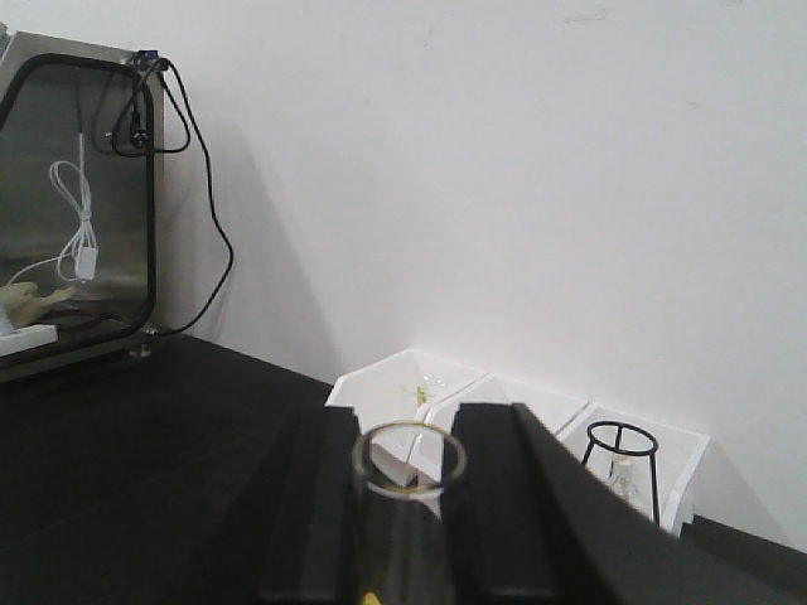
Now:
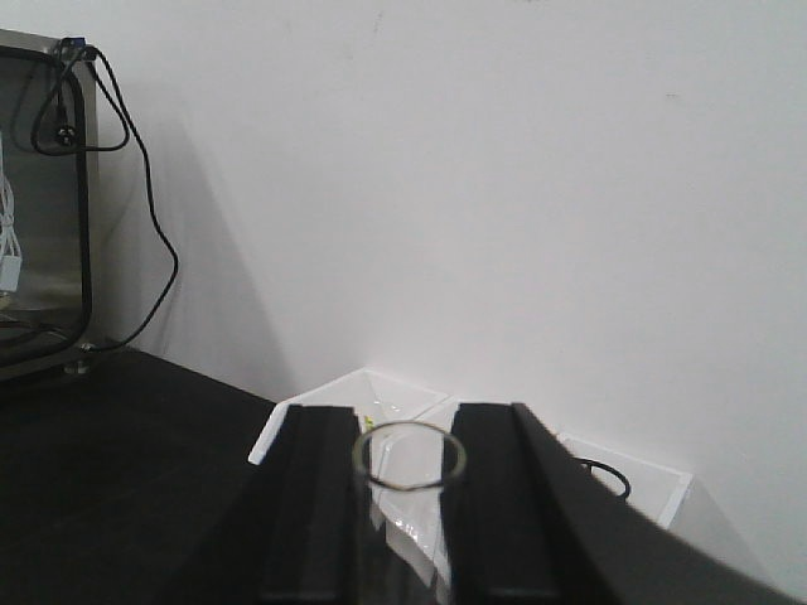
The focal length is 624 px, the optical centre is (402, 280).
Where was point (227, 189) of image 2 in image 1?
[282, 188]
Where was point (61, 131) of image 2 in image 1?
[136, 135]
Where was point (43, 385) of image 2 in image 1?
[114, 365]
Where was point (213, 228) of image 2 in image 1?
[268, 223]
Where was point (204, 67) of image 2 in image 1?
[262, 77]
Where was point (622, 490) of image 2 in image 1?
[649, 447]
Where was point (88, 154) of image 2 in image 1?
[156, 155]
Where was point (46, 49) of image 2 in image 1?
[123, 61]
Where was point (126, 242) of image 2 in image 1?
[183, 237]
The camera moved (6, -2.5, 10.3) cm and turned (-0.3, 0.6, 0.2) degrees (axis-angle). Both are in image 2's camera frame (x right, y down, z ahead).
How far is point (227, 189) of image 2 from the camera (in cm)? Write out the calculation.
In image 1: (282, 188)
Lens distortion: small
With the camera's turn undone = (282, 188) rotated by (0.3, -0.6, -0.2) degrees = (275, 185)
Shift in x = 275 - 227 = 48 px
Pixels from centre = 275 - 402 = -127 px
Depth = (focal length × move right - pixels from centre × move ahead) / shift = (624 × 6 - (-127) × 10.3) / 48 = (3744 - (-1308.1)) / 48 = 5052.1 / 48 = 105.3 cm
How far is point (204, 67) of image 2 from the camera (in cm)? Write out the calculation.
In image 1: (262, 77)
Lens distortion: small
With the camera's turn undone = (262, 77) rotated by (0.3, -0.6, -0.2) degrees = (254, 73)
Shift in x = 254 - 204 = 50 px
Pixels from centre = 254 - 402 = -148 px
Depth = (focal length × move right - pixels from centre × move ahead) / shift = (624 × 6 - (-148) × 10.3) / 50 = (3744 - (-1524.4)) / 50 = 5268.4 / 50 = 105.4 cm
